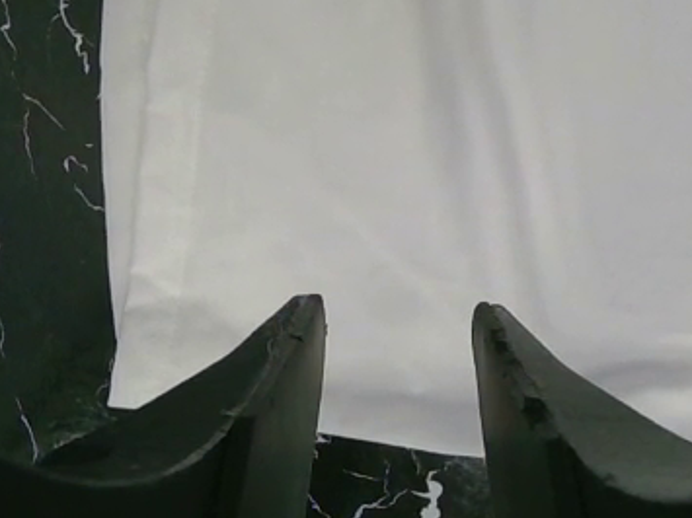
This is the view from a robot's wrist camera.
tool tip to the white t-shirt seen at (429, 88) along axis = 0.11 metres
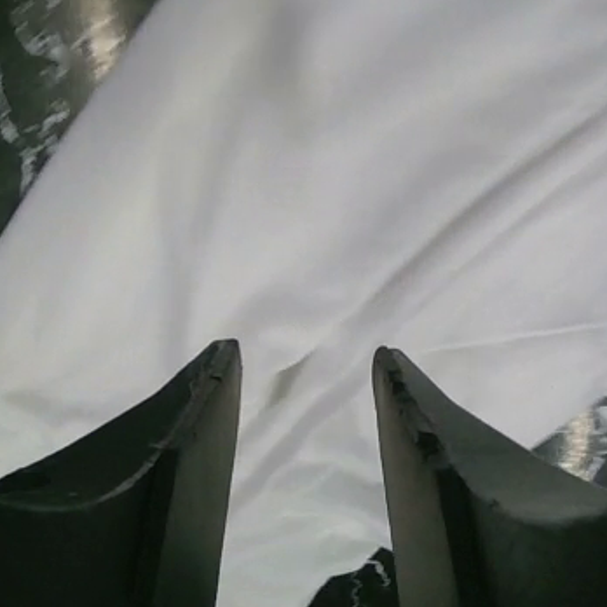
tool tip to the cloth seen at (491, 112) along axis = 0.09 metres
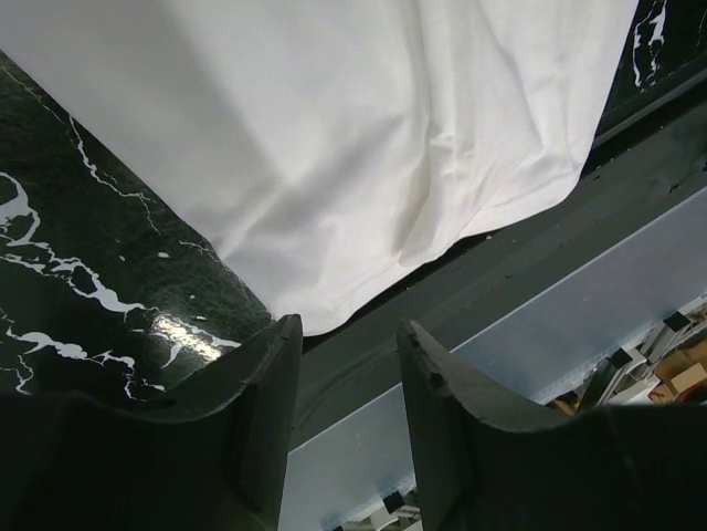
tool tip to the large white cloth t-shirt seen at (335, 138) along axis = 0.07 metres
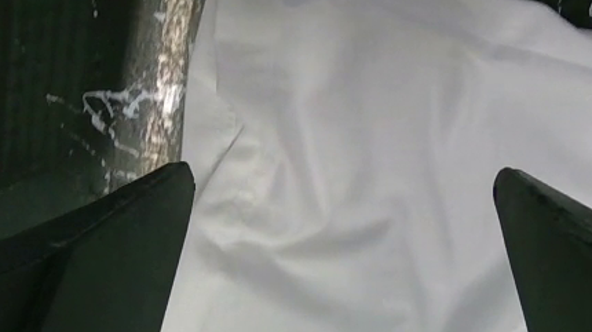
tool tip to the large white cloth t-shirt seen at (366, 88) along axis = 0.06 metres
